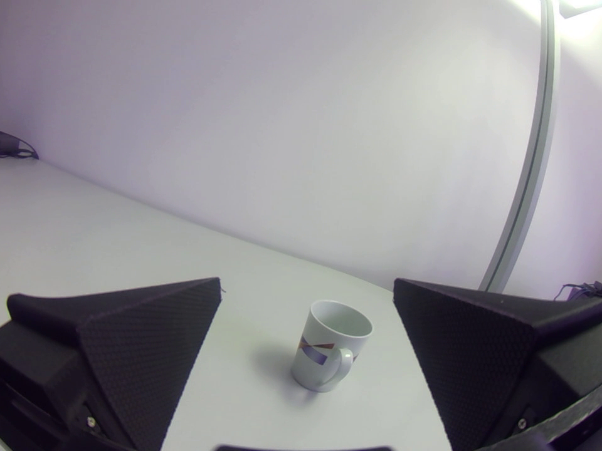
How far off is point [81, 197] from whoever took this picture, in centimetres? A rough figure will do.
Depth: 61 cm.
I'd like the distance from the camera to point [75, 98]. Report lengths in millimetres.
It's 695 mm away.
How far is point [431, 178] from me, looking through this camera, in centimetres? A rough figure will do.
78 cm.
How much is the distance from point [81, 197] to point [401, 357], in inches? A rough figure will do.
Estimated: 33 in.
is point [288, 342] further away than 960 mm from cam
No
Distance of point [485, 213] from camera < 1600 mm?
Yes
